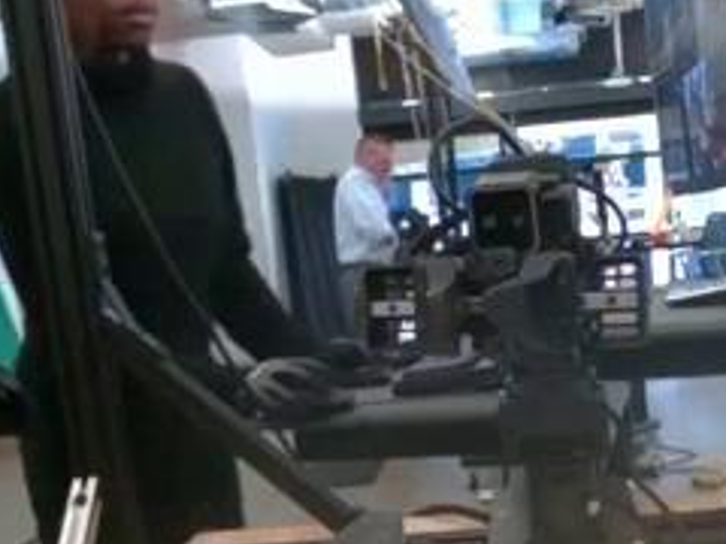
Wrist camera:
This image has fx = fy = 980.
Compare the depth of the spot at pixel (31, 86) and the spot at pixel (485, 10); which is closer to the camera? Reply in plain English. The spot at pixel (31, 86).
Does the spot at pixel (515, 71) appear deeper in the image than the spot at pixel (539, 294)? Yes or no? yes
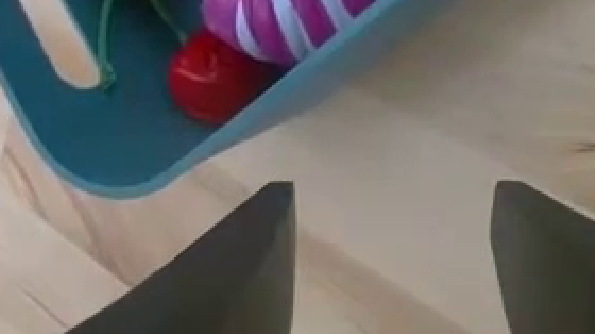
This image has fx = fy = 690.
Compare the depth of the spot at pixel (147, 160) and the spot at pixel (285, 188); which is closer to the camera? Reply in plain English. The spot at pixel (285, 188).
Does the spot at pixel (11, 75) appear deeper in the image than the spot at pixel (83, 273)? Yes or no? no
